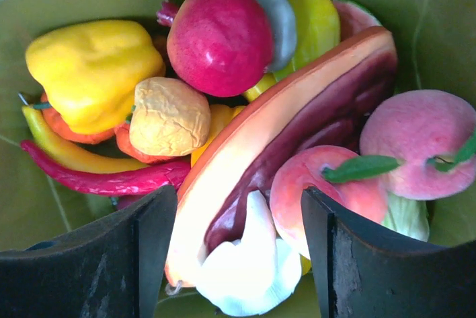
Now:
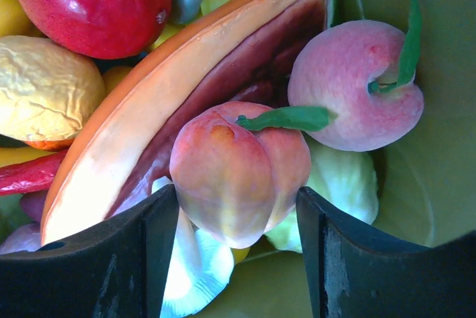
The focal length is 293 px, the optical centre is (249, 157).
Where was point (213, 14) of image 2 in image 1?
[306, 67]
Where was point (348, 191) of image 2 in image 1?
[407, 214]
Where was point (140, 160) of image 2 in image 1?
[243, 177]
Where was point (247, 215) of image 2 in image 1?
hidden
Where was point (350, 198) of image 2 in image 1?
[409, 220]
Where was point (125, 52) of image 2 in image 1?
[235, 92]
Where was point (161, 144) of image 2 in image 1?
[259, 166]
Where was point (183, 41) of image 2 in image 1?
[285, 86]
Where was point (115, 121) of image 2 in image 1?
[230, 143]
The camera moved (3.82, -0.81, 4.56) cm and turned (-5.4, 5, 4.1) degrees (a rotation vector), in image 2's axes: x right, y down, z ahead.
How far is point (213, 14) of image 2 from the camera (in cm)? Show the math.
In image 1: (306, 67)
Lens distortion: small
Without the rotation = (306, 67) rotated by (5.4, -5, -4.1) degrees = (274, 34)
Disparity in x = 274 - 213 = 61 px
Pixels from centre = 274 - 249 = 25 px
Depth = (focal length × move right - pixels from centre × move ahead) / disparity = (293 × 3.82 - 25 × 4.56) / 61 = (1119.26 - 114) / 61 = 1005.26 / 61 = 16.5 cm
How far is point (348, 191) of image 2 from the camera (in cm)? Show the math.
In image 1: (407, 214)
Lens distortion: small
Without the rotation = (407, 214) rotated by (5.4, -5, -4.1) degrees = (376, 174)
Disparity in x = 376 - 348 = 28 px
Pixels from centre = 376 - 249 = 127 px
Depth = (focal length × move right - pixels from centre × move ahead) / disparity = (293 × 3.82 - 127 × 4.56) / 28 = (1119.26 - 579.12) / 28 = 540.14 / 28 = 19.3 cm
